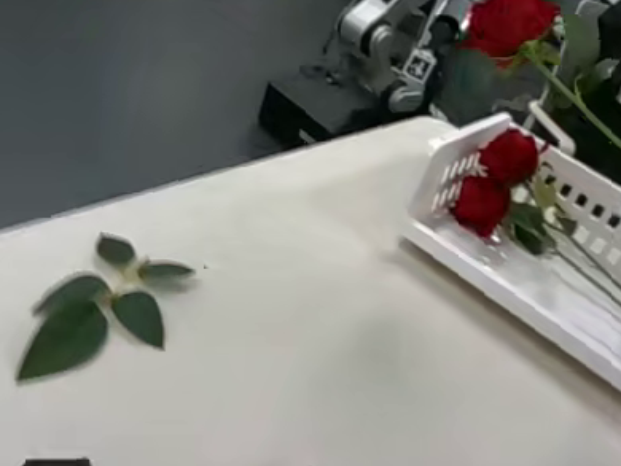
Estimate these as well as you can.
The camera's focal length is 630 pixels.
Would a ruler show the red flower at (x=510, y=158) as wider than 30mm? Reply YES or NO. YES
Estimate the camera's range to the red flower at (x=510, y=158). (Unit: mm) 762mm
